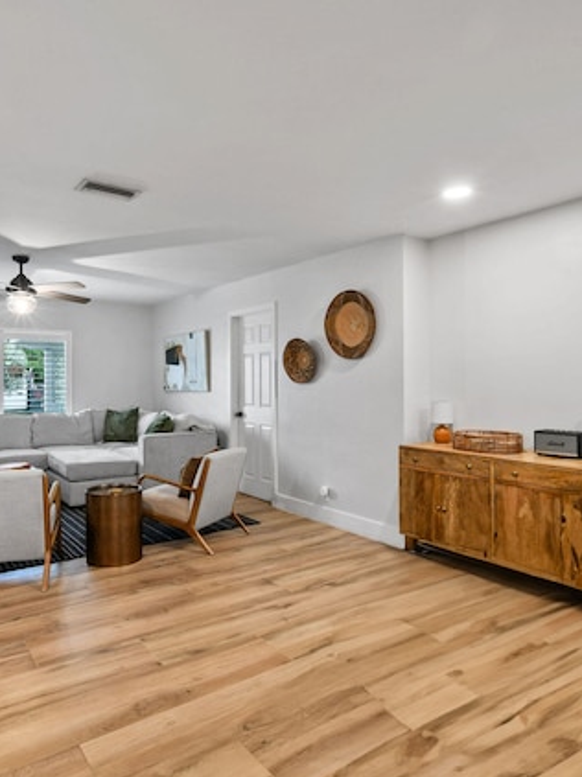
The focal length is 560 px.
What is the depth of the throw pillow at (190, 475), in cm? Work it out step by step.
Endpoints: (194, 456), (181, 497)
Actual size ≈ 33.3 cm
Size in pixels = √((194 − 181)² + (497 − 456)²) = 43 px
Distance = focal length × actual size / size in pixels = 560 × 33.3 / 43 = 433.7 cm
